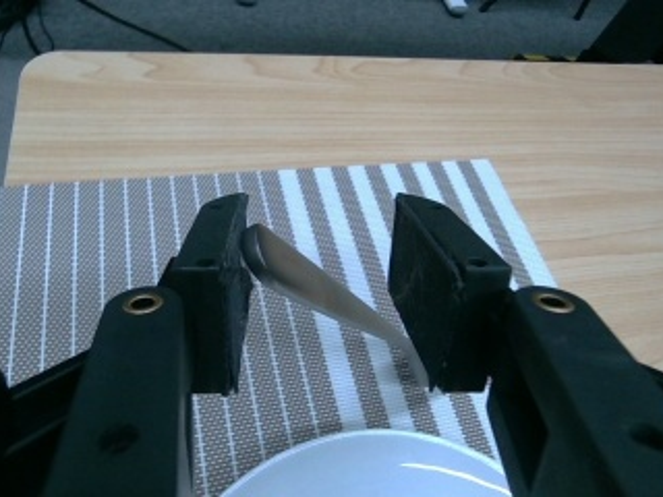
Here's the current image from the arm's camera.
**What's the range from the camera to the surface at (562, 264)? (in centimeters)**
Approx. 28.8 cm.

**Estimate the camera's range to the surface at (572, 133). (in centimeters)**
Approx. 36.0 cm.

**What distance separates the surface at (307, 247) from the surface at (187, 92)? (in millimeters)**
Approx. 137 mm.

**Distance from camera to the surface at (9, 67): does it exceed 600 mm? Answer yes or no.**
Yes.

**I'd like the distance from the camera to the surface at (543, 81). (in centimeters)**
Approx. 38.9 cm.

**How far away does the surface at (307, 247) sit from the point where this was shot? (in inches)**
Approx. 9.8 in.

